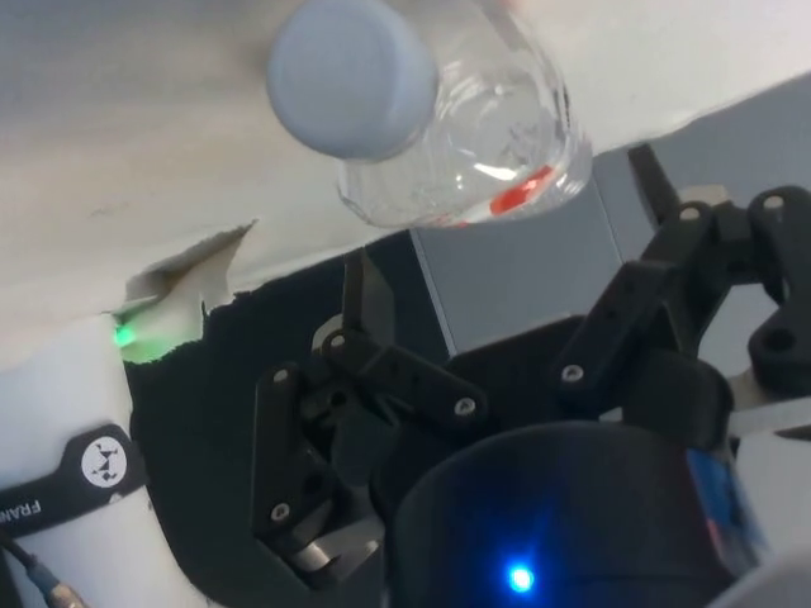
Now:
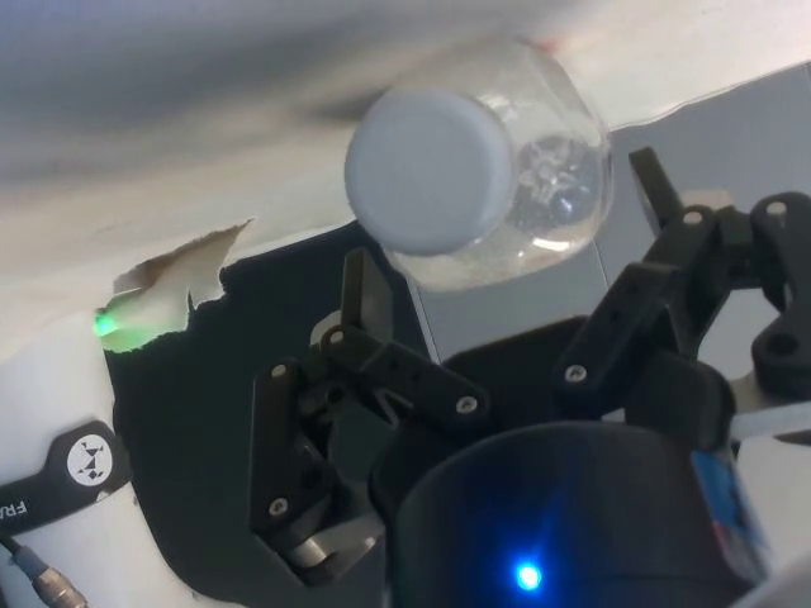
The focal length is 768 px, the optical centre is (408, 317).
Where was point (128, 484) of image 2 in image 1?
[143, 488]
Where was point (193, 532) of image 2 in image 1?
[218, 558]
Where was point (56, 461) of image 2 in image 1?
[71, 462]
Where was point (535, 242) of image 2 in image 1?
[477, 166]
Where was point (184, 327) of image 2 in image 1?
[200, 336]
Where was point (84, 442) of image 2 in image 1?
[98, 444]
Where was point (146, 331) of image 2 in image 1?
[164, 341]
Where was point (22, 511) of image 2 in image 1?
[36, 510]
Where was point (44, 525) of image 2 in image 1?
[56, 525]
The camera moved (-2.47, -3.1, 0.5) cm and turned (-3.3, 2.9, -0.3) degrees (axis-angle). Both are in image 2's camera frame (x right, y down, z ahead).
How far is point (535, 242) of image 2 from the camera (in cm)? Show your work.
Same point in image 1: (477, 166)
Lens distortion: small
Without the rotation = (477, 166) rotated by (3.3, -2.9, 0.3) degrees = (440, 120)
Parallax in y = 120 − 242 = -122 px
Pixels from centre = 120 − 317 = -197 px
Depth = (focal length × move down − pixels from centre × move ahead) ÷ parallax = (768 × (-3.1) − (-197) × 0.5) ÷ (-122) = (-2380.8 − (-98.5)) ÷ (-122) = -2282.3 ÷ (-122) = 18.7 cm
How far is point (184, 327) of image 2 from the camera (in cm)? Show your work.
Same point in image 1: (200, 336)
Lens distortion: small
Without the rotation = (200, 336) rotated by (3.3, -2.9, 0.3) degrees = (158, 290)
Parallax in y = 290 − 327 = -37 px
Pixels from centre = 290 − 317 = -27 px
Depth = (focal length × move down − pixels from centre × move ahead) ÷ parallax = (768 × (-3.1) − (-27) × 0.5) ÷ (-37) = (-2380.8 − (-13.5)) ÷ (-37) = -2367.3 ÷ (-37) = 64.0 cm
